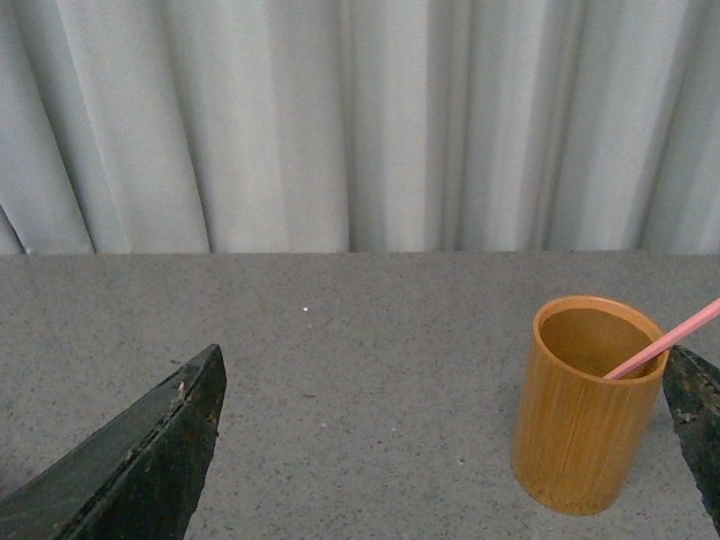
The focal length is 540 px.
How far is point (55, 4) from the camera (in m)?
0.517
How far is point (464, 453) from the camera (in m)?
0.409
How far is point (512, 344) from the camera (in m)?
0.516
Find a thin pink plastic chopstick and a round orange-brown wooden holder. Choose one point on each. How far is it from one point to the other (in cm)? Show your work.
Thin pink plastic chopstick: pixel (636, 360), depth ≈ 32.4 cm
Round orange-brown wooden holder: pixel (582, 421), depth ≈ 32.3 cm
Gap in the image plane ≈ 4.9 cm
Depth gap = 32.4 - 32.3 = 0.1 cm
Straight-line distance = √(gap in the image plane² + depth gap²) = √(4.9² + 0.1²) = 4.9 cm
